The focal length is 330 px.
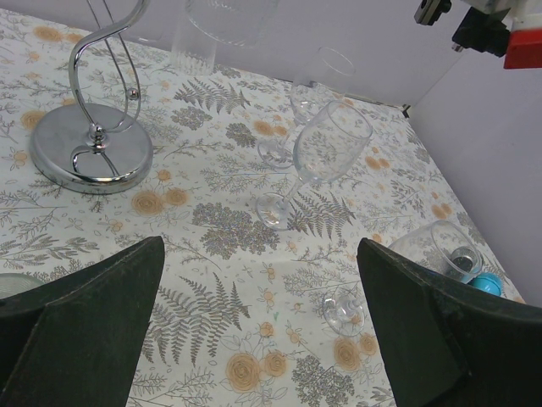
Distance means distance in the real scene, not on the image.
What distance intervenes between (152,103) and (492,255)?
0.765m

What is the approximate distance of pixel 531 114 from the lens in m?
0.723

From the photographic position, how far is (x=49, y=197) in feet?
1.259

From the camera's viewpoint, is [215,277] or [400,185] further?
[400,185]

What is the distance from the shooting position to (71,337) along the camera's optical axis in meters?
0.079

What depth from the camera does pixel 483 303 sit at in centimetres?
7.7

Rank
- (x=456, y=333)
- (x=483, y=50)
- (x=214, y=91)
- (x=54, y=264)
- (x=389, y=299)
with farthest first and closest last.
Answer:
(x=214, y=91), (x=54, y=264), (x=483, y=50), (x=389, y=299), (x=456, y=333)

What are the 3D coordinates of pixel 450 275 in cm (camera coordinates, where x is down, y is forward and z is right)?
(6.6, 31.8, 18.0)

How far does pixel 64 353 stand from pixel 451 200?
86.5 cm

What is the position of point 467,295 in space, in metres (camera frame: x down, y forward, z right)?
(0.023, 0.084, 0.052)

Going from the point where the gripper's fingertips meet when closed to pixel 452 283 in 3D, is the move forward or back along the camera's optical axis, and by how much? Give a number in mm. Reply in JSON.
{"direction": "back", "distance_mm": 56}

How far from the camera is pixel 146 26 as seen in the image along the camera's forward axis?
61.9 cm

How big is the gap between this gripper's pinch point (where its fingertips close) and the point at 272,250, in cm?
33.0

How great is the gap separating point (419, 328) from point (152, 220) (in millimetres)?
380

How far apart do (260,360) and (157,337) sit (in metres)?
0.119

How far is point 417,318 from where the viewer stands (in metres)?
0.095

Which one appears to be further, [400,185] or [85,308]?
[400,185]

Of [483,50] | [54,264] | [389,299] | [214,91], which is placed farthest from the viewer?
[214,91]

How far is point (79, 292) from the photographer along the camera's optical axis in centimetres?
8.5

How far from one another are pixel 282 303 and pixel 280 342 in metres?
0.050

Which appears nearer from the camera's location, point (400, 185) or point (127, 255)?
point (127, 255)

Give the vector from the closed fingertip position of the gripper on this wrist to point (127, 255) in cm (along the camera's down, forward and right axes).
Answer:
(-0.1, -3.2, -4.7)

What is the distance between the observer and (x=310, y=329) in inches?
16.89

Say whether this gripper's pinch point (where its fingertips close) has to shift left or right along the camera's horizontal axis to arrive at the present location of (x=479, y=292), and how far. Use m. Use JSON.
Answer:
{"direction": "right", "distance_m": 0.059}

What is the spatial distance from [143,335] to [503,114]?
0.928 m

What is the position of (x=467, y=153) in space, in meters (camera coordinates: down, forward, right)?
(-0.137, 0.845, 0.521)

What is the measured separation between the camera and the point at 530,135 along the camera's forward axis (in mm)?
722
